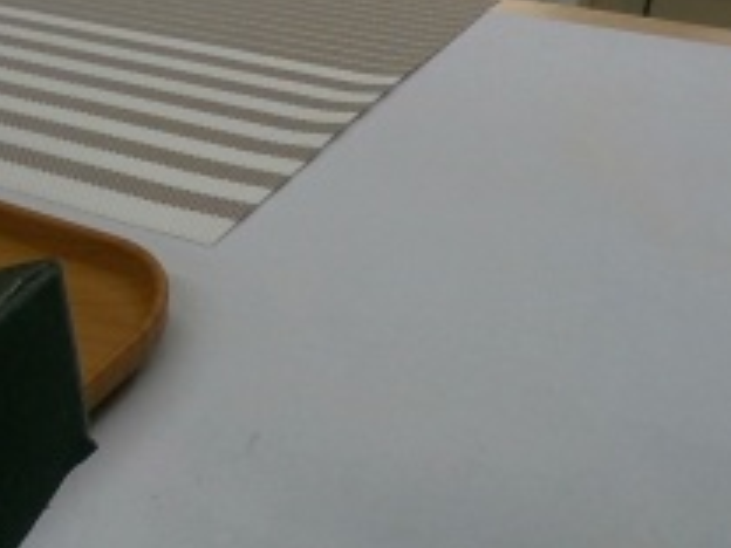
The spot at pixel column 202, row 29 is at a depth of 0.407m.
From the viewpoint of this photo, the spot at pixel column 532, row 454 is 0.171m away.
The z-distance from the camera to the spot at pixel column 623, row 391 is 0.187m.
